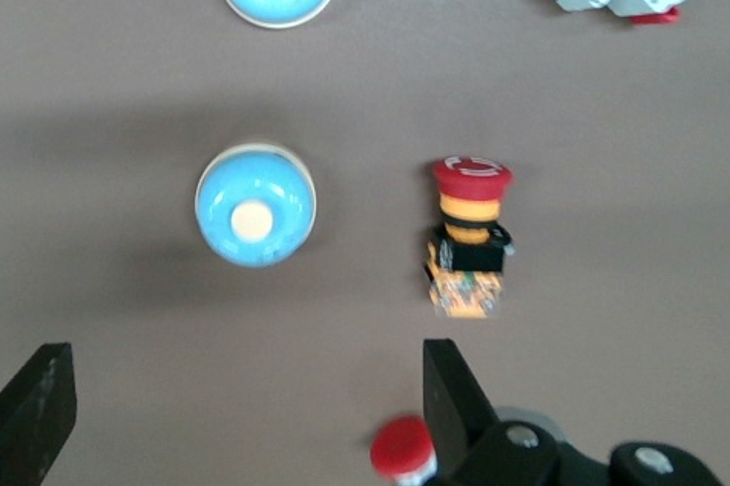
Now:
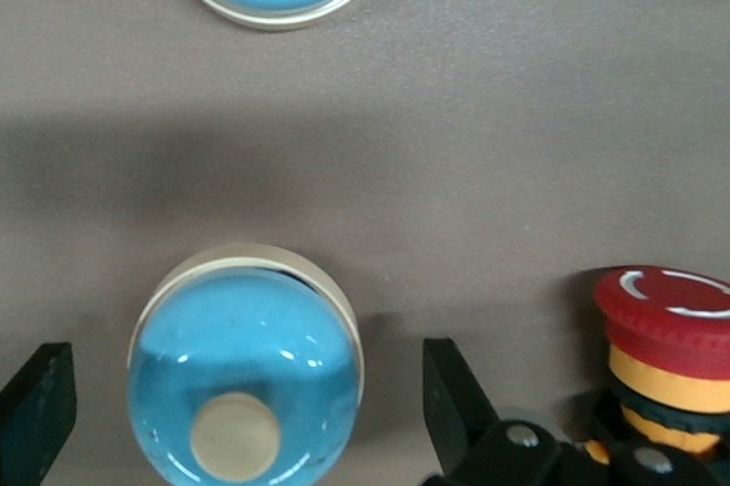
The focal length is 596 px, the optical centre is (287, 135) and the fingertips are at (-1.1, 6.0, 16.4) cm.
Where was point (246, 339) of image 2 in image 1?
[258, 181]
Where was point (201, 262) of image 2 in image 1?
[235, 147]
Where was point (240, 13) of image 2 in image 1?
[258, 21]
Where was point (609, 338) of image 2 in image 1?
[436, 187]
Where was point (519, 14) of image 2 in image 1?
[402, 24]
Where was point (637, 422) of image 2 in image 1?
[450, 230]
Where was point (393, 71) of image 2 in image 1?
[336, 52]
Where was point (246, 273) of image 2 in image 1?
[258, 152]
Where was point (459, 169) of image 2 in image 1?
[370, 105]
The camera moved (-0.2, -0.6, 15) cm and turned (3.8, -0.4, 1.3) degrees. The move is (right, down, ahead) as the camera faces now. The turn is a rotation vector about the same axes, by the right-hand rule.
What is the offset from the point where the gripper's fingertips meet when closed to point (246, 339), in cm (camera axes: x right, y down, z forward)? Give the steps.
In image 1: (258, 181)
Lens distortion: small
With the camera's turn undone = (258, 181) rotated by (-3.8, 0.4, -1.3) degrees = (263, 222)
Parallax in y = 222 - 339 = -117 px
Pixels from centre = 222 - 135 = 87 px
Depth = (focal length * move down - pixels from centre * move ahead) / parallax = (596 * (-0.6) - 87 * 15) / (-117) = (-357.6 - 1305) / (-117) = -1662.6 / (-117) = 14.2 cm
Right of the camera = (x - centre x) * depth / focal length = (246 - 287) * 14.2 / 596 = -1.0 cm
Down from the camera = (y - centre y) * depth / focal length = (339 - 135) * 14.2 / 596 = 4.9 cm
Offset = (right, down, depth) - fingertips = (-1.0, 4.9, 14.2) - (-1.1, 6.0, 16.4) = (0.1, -1.1, -2.2) cm
Is that point where the fingertips would close? maybe
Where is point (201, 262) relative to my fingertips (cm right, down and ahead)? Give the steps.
In image 1: (235, 147)
Lens distortion: small
With the camera's turn undone = (235, 147) rotated by (-3.8, 0.4, -1.3) degrees = (240, 188)
Parallax in y = 188 - 262 = -74 px
Pixels from centre = 188 - 135 = 53 px
Depth = (focal length * move down - pixels from centre * move ahead) / parallax = (596 * (-0.6) - 53 * 15) / (-74) = (-357.6 - 795) / (-74) = -1152.6 / (-74) = 15.6 cm
Right of the camera = (x - centre x) * depth / focal length = (201 - 287) * 15.6 / 596 = -2.3 cm
Down from the camera = (y - centre y) * depth / focal length = (262 - 135) * 15.6 / 596 = 3.3 cm
Offset = (right, down, depth) - fingertips = (-2.3, 3.3, 15.6) - (-1.1, 6.0, 16.4) = (-1.2, -2.7, -0.8) cm
Is that point where the fingertips would close? no
